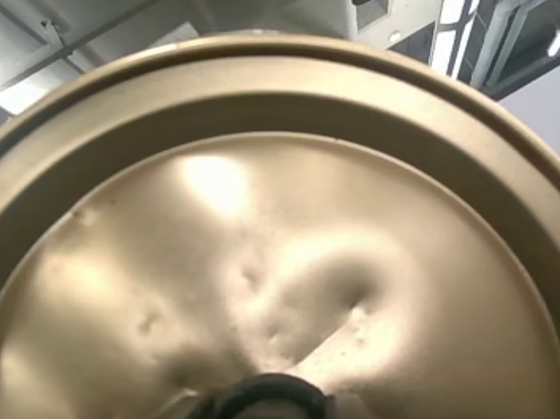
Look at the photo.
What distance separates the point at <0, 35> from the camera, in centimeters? 233.8 centimeters.
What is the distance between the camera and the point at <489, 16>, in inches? 144.9 inches.
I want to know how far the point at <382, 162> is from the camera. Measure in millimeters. 155 millimeters.
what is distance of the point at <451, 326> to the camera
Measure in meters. 0.145 meters.
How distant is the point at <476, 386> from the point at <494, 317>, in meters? 0.018 meters.
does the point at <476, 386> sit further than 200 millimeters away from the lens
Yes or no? No.
